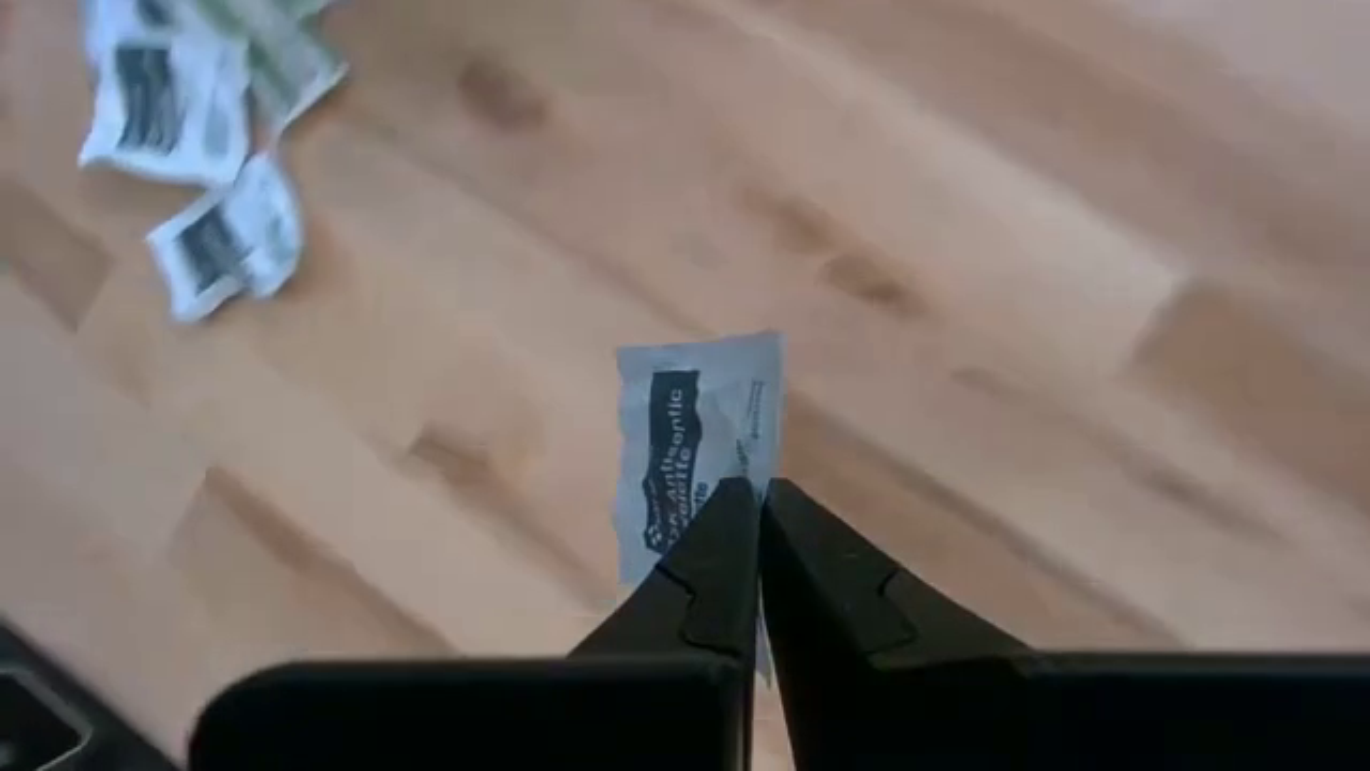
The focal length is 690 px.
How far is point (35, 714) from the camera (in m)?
0.222
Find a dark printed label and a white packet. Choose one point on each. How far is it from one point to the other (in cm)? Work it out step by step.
Dark printed label: at (140, 63), depth ≈ 22.8 cm
White packet: at (230, 245), depth ≈ 22.7 cm
Gap across the image ≈ 6.8 cm
Depth gap = 22.8 - 22.7 = 0.1 cm
Straight-line distance = √(gap across the image² + depth gap²) = √(6.8² + 0.1²) = 6.8 cm
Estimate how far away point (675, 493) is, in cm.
12.0
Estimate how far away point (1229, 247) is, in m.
0.191
